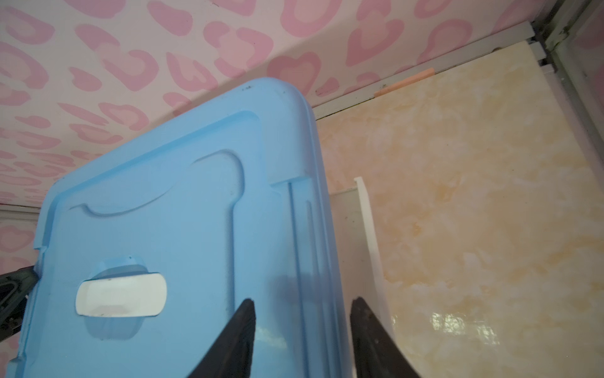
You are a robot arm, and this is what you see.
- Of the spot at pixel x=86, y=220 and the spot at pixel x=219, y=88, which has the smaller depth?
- the spot at pixel x=86, y=220
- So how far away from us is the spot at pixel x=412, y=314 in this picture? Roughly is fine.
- roughly 23 centimeters
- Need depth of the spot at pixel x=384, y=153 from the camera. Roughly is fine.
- roughly 27 centimeters
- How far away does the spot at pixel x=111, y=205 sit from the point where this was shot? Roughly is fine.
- roughly 18 centimeters
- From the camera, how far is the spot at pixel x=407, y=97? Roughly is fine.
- roughly 27 centimeters
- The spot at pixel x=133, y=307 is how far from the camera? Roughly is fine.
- roughly 14 centimeters
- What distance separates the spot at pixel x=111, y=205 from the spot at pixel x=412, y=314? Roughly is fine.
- roughly 31 centimeters
